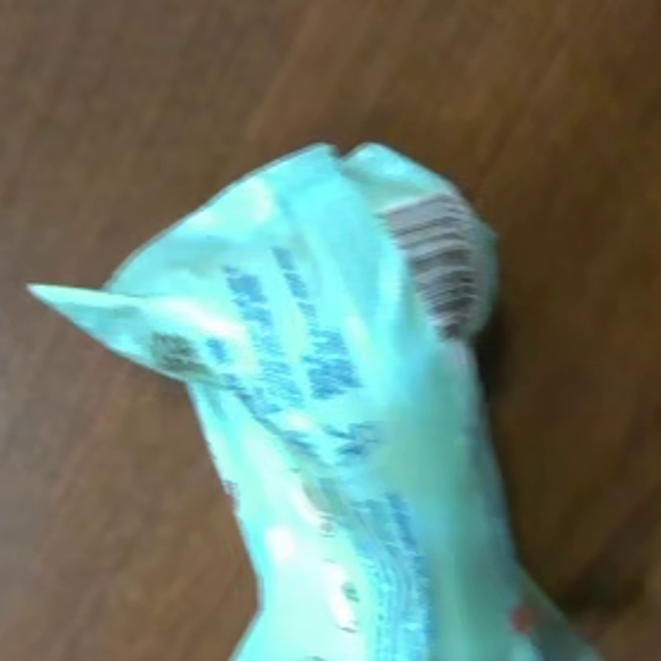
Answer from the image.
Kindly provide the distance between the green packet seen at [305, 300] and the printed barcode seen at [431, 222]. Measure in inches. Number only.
1.0
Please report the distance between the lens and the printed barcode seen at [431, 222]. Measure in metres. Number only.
0.124
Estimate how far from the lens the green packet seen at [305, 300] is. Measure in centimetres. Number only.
11.4
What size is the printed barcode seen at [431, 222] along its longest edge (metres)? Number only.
0.021
